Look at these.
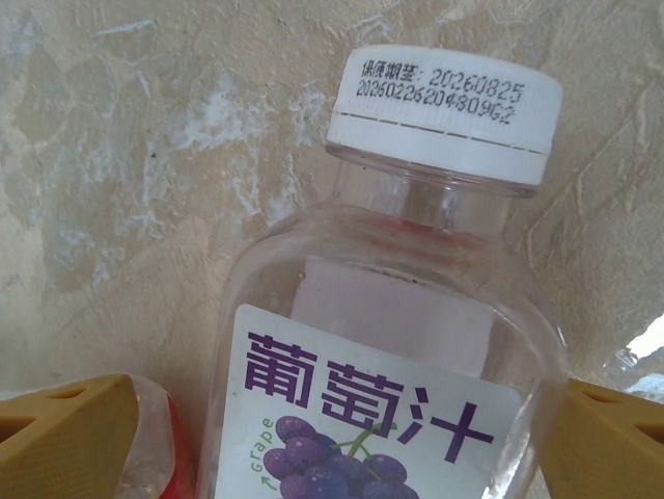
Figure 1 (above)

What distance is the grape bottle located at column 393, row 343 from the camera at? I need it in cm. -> 6.8
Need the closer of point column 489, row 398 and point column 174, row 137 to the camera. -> point column 489, row 398
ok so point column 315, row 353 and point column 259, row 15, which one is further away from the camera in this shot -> point column 259, row 15
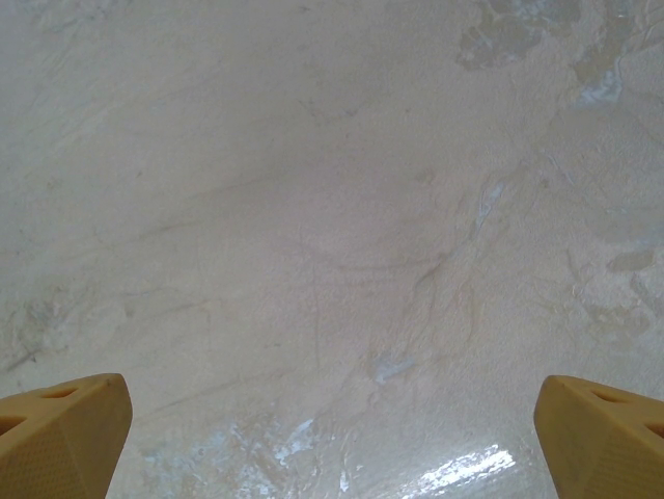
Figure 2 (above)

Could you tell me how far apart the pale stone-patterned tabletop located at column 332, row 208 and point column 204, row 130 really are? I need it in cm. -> 8.4
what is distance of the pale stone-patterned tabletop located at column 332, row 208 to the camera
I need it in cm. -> 20.7
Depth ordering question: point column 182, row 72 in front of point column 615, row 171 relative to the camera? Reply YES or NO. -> NO.
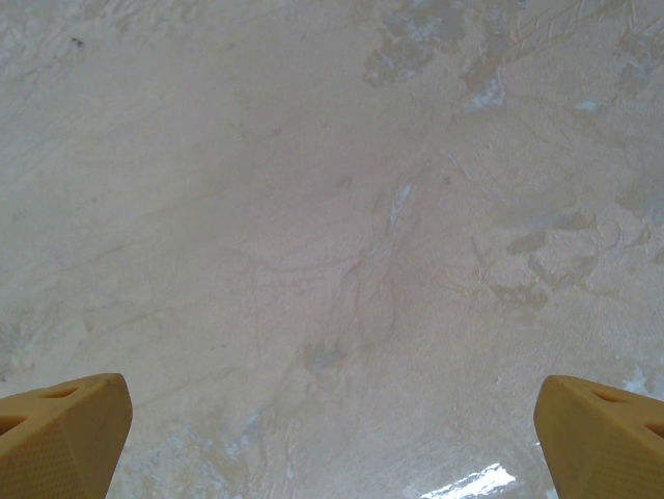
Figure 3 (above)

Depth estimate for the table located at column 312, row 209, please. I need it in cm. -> 22.4
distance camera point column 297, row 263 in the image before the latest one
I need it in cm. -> 21.0
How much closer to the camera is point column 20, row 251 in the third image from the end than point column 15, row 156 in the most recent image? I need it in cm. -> 11.8
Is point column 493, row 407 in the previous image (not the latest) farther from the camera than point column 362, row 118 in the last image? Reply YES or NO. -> NO.
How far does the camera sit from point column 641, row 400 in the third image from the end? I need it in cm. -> 7.7
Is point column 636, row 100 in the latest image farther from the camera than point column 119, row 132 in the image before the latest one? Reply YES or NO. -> NO.
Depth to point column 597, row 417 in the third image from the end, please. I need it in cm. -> 7.1
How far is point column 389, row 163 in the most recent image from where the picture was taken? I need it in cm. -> 21.7
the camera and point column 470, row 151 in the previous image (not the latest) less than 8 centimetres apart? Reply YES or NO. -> NO.
